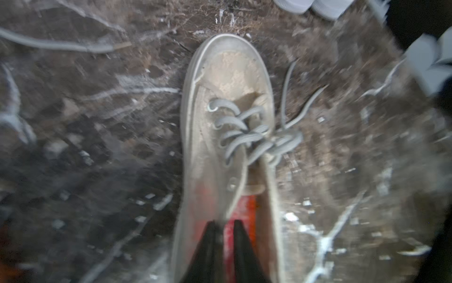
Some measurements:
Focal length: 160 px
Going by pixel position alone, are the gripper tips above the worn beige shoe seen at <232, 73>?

No.

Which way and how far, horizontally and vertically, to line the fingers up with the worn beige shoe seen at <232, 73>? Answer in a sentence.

Before approaching the worn beige shoe seen at <232, 73>, the arm must first move 1.1 cm to the right and 6.9 cm up.

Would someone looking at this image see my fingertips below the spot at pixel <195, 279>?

No.

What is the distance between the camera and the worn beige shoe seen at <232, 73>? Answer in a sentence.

From the look of it, the worn beige shoe seen at <232, 73> is 15.9 cm from the camera.

